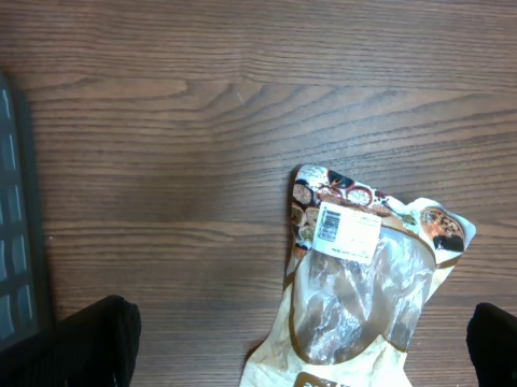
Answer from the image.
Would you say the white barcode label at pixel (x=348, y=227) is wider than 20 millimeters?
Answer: Yes
